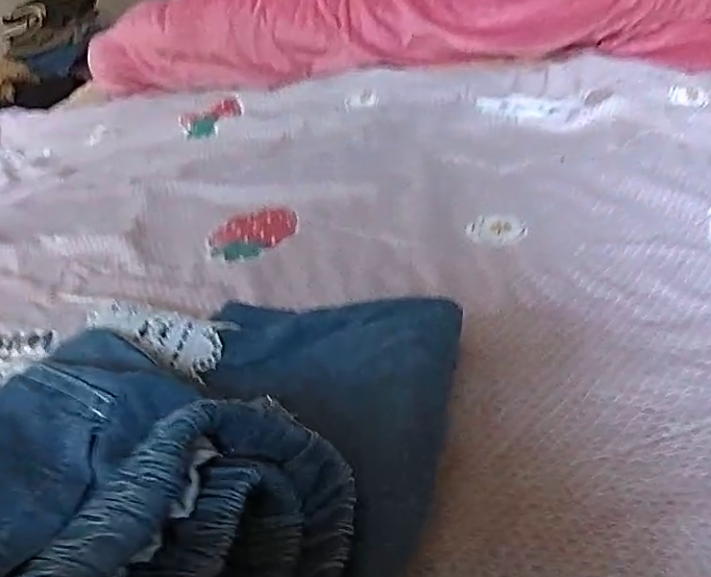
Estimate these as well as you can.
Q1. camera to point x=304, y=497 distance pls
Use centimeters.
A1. about 17.6 cm

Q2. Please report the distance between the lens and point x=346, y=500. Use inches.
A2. about 7.0 in

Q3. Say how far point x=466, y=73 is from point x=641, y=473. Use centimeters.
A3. about 46.8 cm

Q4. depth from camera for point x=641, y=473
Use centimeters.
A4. about 20.1 cm

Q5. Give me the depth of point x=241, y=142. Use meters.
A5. about 0.537 m

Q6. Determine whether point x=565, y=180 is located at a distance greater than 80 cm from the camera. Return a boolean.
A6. false

